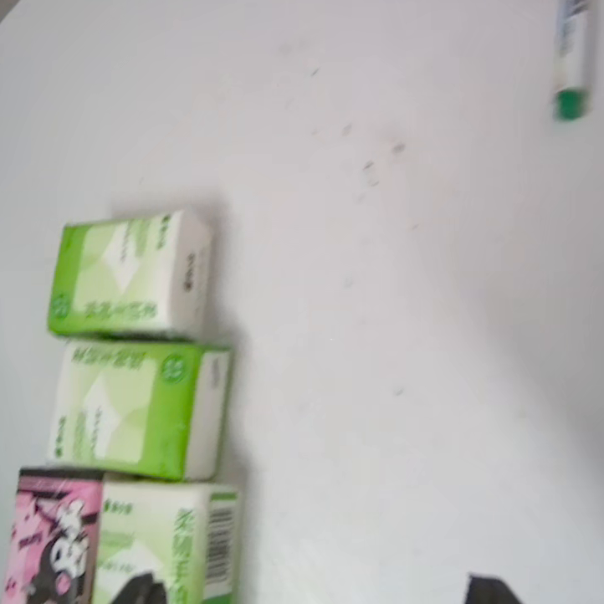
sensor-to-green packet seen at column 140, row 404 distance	23.4 cm
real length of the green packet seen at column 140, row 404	7.7 cm
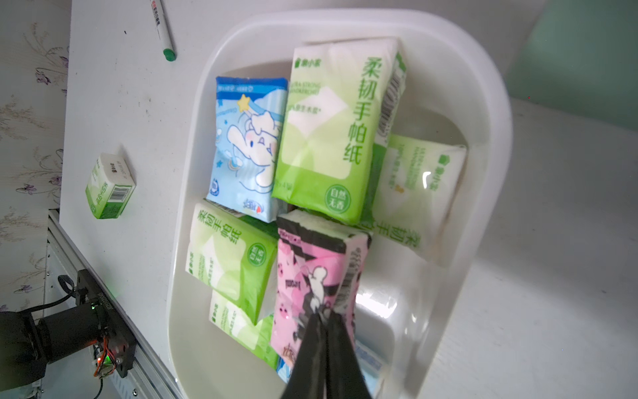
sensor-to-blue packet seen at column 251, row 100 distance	12.3 cm
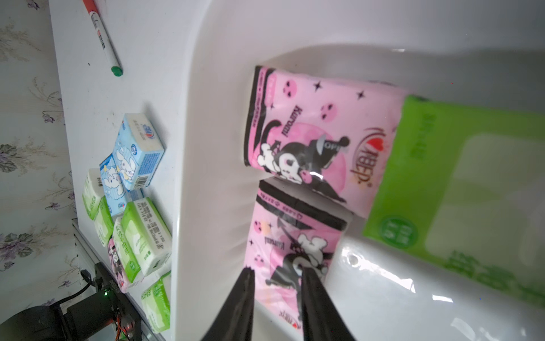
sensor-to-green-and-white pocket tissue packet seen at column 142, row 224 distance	22.8 cm
